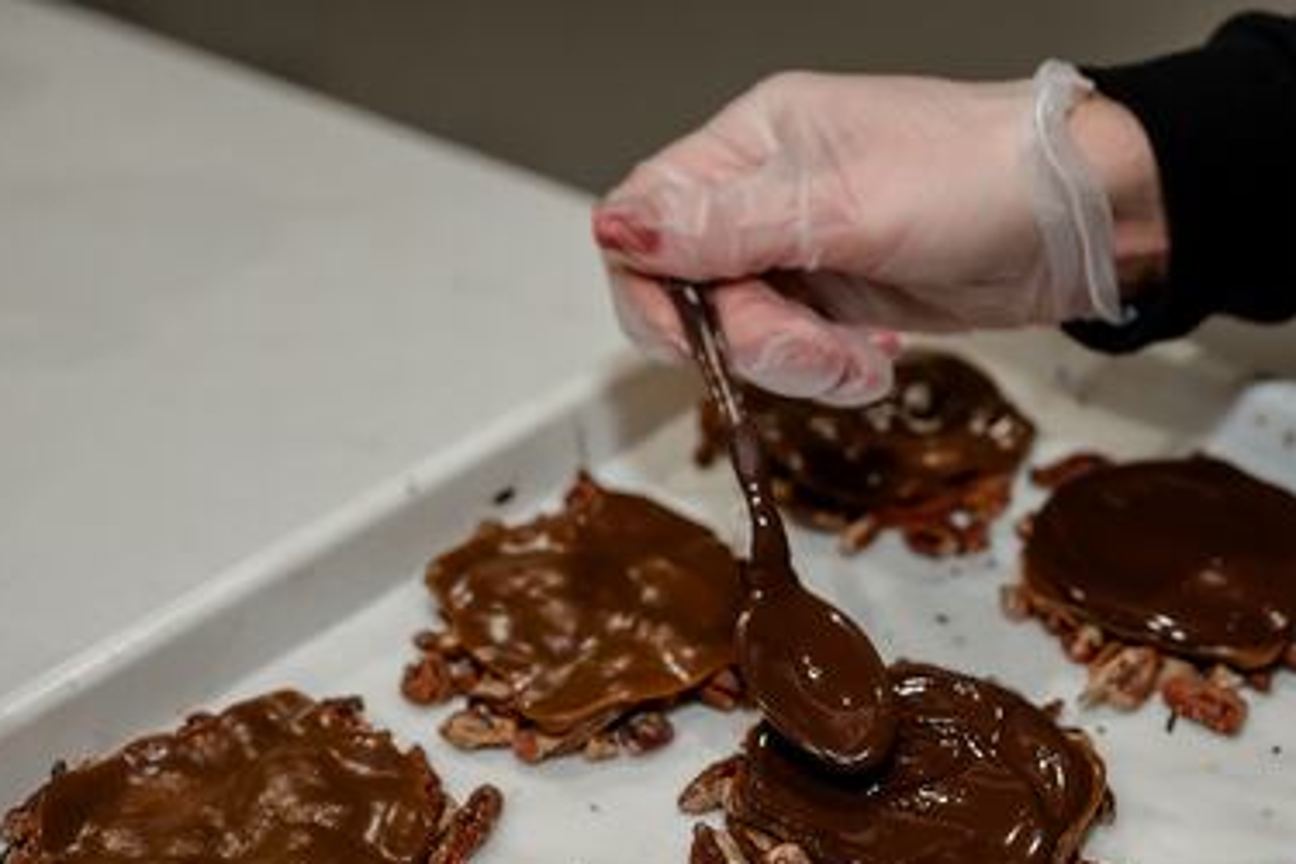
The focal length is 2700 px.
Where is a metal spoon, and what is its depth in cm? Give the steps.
Pixel: (782, 613)
Opposite edges: (675, 281), (851, 772)
Size in the image = √((851 - 675)² + (772 - 281)²) = 522 px
Actual size ≈ 11.2 cm
Depth = focal length × actual size / size in the image = 2700 × 11.2 / 522 = 57.9 cm
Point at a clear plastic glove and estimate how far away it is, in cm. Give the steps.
Pixel: (872, 222)
Opposite edges: (609, 264), (1149, 174)
Size in the image = √((1149 - 609)² + (264 - 174)²) = 547 px
Actual size ≈ 12.7 cm
Depth = focal length × actual size / size in the image = 2700 × 12.7 / 547 = 62.7 cm
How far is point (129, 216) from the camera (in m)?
0.776
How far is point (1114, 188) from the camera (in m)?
0.643
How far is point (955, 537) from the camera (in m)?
0.655
